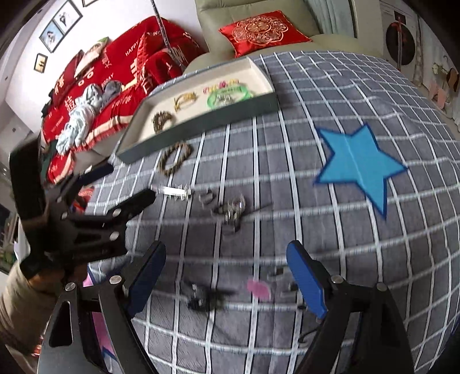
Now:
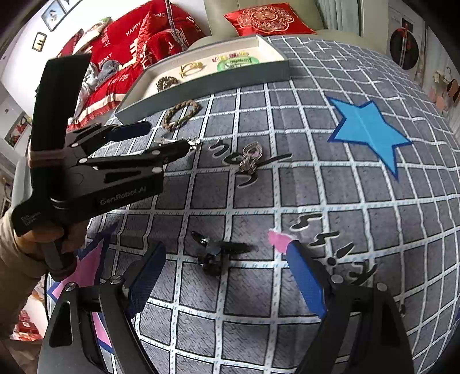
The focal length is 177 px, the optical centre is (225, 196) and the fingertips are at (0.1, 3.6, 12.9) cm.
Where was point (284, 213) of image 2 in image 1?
[262, 265]
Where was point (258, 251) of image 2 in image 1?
[239, 296]
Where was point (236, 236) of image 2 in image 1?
[221, 283]
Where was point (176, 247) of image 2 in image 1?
[174, 288]
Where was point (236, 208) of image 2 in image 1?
[222, 258]
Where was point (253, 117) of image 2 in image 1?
[240, 161]
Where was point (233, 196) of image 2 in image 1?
[219, 247]
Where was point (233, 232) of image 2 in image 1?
[218, 280]
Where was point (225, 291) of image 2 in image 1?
[212, 325]
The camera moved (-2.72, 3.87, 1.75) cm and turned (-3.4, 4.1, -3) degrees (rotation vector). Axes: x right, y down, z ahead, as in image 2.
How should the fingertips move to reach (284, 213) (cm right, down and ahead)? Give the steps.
Same point in image 1: (262, 265)
Lens distortion: too large to triangulate
Depth ≈ 13.3 cm
Right of the camera ≈ 4.6 cm
Down from the camera ≈ 1.3 cm
Offset = (right, down, depth) - fingertips = (4.6, 1.3, 13.3) - (0.1, 3.6, 12.9) = (4.5, -2.3, 0.4) cm
If I closed now, would that point be between the fingertips? no
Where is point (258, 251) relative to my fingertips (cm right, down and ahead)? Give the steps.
Same point in image 1: (239, 296)
Lens distortion: significant, but it mostly cancels in the depth
Corrected for the turn = (239, 296) rotated by (3.4, -4.1, 3) degrees = (221, 283)
Disparity in x = 221 - 258 = -37 px
Pixels from centre = 221 - 225 = -4 px
Depth = (focal length * move right - pixels from centre * move ahead) / disparity = (177 * (-2.72) - (-4) * 1.75) / (-37) = (-481.44 - (-7)) / (-37) = -474.44 / (-37) = 12.8 cm
Right of the camera ≈ 2.5 cm
Down from the camera ≈ 4.2 cm
Offset = (right, down, depth) - fingertips = (2.5, 4.2, 12.8) - (0.1, 3.6, 12.9) = (2.4, 0.6, -0.1) cm
If I closed now, would that point be between the fingertips? maybe
